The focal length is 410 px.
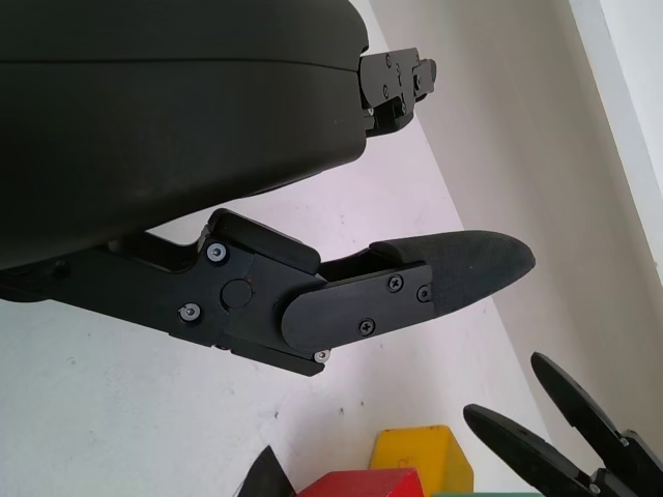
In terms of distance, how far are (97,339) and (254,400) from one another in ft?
0.268

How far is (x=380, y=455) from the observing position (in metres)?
0.261

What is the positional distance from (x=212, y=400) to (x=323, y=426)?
8.6cm

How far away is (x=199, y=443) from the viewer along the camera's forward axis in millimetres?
158

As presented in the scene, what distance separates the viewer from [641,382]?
0.668 metres

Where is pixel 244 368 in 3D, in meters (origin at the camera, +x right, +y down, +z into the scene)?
(-0.040, 0.058, 0.192)

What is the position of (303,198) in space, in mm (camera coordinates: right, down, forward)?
(-20, -34, 294)

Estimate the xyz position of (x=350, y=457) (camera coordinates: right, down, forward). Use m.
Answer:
(0.012, 0.129, 0.245)

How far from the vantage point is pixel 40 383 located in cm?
11.7

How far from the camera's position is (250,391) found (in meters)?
0.190

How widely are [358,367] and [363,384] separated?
0.040ft

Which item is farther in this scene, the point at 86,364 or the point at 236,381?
the point at 236,381

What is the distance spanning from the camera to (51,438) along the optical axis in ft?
0.380

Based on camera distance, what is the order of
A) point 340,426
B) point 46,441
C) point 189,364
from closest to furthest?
point 46,441 → point 189,364 → point 340,426

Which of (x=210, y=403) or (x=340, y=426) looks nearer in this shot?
(x=210, y=403)

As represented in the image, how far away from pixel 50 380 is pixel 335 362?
0.552ft

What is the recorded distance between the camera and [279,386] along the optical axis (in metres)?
0.208

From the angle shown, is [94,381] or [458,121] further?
[458,121]

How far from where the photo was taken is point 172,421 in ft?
0.491

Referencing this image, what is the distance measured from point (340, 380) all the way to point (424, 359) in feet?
0.499

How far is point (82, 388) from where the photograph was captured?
12.6cm

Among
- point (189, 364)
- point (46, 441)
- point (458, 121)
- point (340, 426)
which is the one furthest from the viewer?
point (458, 121)
